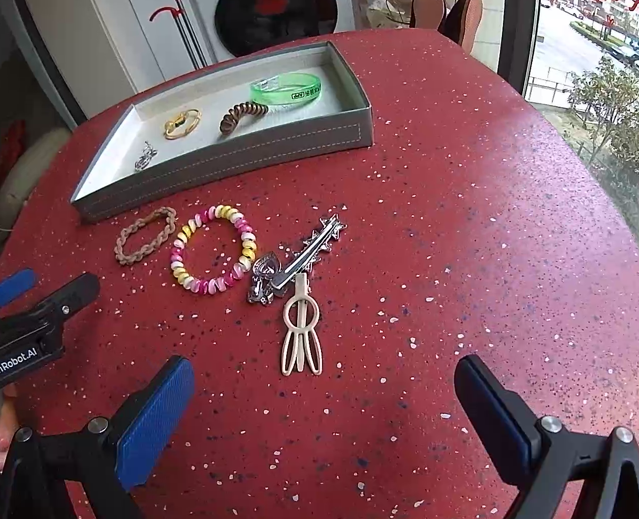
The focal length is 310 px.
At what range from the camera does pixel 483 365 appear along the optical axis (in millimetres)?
91

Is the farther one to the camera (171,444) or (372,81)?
(372,81)

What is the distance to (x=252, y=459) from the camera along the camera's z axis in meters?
0.128

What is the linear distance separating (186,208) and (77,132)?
1.681 feet

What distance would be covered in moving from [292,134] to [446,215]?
0.125m

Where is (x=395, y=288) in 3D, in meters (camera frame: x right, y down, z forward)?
(0.042, 0.016, 0.167)

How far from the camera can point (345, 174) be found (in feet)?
0.733

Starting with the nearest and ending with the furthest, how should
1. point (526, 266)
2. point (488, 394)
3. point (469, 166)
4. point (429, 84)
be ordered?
1. point (488, 394)
2. point (526, 266)
3. point (469, 166)
4. point (429, 84)

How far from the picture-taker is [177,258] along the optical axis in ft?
0.648

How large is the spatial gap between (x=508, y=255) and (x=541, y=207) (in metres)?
0.059

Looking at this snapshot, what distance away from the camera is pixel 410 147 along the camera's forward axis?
0.231m

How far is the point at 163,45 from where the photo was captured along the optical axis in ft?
3.169

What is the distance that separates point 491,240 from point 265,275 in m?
0.141

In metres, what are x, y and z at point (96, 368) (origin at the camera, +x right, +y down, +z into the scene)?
(-0.158, 0.075, 0.167)

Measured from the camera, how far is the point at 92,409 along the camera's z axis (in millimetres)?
150

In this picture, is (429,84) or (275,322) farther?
(429,84)

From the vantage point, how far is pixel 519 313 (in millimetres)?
145

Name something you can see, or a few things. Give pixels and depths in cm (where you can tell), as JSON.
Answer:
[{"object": "brown coil tie", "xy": [238, 112]}, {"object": "silver clip", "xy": [310, 253], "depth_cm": 18.0}, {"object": "pink-and-yellow bead bracelet", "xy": [213, 249]}, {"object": "green bangle", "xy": [288, 89]}, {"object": "yellow ring tie", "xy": [182, 123]}, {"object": "grey tray", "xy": [231, 164], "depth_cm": 23.3}]
